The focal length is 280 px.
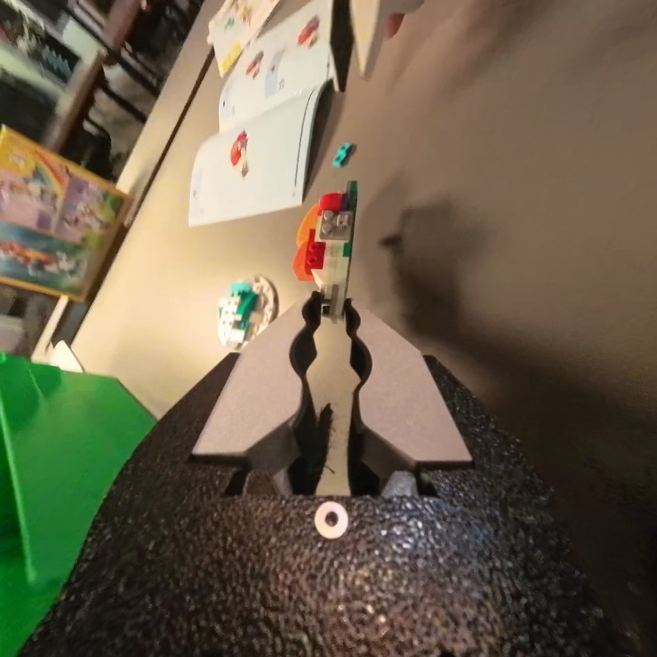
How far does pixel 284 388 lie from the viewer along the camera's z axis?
82 millimetres

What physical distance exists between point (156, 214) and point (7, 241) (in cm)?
20.0

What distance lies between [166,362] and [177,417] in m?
0.237

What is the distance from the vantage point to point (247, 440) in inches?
2.64

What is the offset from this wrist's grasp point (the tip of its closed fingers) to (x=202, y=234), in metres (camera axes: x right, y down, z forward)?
(-0.138, -0.088, 0.149)

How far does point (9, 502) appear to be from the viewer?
288mm

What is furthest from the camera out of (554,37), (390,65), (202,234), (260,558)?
(202,234)

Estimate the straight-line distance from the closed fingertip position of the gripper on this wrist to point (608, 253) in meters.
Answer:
0.123

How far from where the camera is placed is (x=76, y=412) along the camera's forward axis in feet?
0.697

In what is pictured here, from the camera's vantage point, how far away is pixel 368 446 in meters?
0.070

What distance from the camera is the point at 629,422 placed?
10.0 cm

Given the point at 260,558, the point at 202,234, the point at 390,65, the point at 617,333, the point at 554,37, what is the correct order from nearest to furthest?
the point at 260,558 → the point at 617,333 → the point at 554,37 → the point at 390,65 → the point at 202,234

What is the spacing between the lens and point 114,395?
0.276m

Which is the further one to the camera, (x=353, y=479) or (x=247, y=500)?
(x=353, y=479)

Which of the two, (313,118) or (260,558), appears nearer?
(260,558)

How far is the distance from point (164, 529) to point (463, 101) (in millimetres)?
238

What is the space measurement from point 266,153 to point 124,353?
0.915 feet

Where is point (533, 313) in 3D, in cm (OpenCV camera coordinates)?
(9.1, -0.7, 12.3)

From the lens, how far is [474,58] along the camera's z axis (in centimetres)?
17.0

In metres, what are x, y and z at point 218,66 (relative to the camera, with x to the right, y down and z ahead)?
(-0.159, -0.377, 0.397)

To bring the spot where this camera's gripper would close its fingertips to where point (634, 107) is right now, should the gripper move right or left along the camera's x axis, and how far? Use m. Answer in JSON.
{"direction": "right", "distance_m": 0.134}

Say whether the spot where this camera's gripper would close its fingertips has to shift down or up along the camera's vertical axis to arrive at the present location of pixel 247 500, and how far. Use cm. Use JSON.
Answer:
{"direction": "down", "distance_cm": 4.8}

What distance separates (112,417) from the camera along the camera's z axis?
0.746 ft

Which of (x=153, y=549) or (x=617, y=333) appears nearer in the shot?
(x=153, y=549)

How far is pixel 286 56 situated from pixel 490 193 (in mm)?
274

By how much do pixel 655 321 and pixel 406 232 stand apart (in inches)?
4.44

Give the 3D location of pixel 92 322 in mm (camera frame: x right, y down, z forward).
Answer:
(-356, -9, 415)
